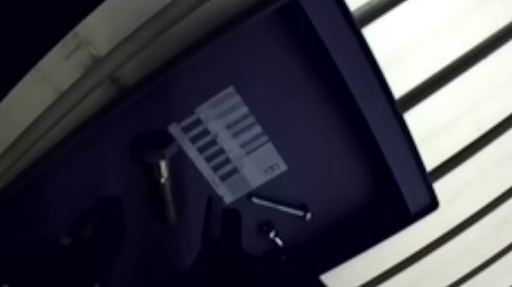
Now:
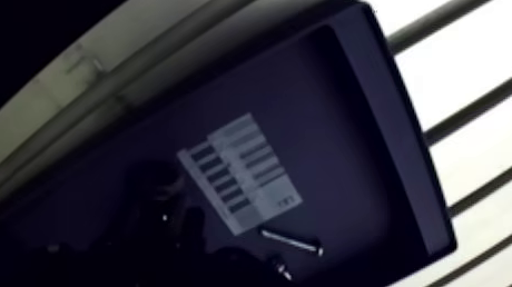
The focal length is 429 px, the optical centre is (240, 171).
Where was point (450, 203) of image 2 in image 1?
[430, 166]
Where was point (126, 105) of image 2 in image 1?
[120, 85]
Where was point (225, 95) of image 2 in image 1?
[209, 70]
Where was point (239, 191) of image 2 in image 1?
[228, 161]
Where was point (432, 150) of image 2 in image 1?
[406, 116]
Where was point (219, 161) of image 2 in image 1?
[207, 133]
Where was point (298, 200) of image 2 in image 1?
[284, 167]
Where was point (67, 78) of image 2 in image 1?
[65, 64]
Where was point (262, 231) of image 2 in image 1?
[251, 198]
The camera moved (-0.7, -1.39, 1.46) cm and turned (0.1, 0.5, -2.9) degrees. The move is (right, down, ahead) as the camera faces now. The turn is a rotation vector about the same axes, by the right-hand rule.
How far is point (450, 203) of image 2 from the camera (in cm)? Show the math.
Same point in image 1: (430, 166)
Lens distortion: too large to triangulate
Depth by eye ≈ 20.7 cm
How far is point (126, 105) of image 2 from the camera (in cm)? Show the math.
Same point in image 1: (120, 85)
Lens distortion: too large to triangulate
Depth by eye ≈ 17.3 cm
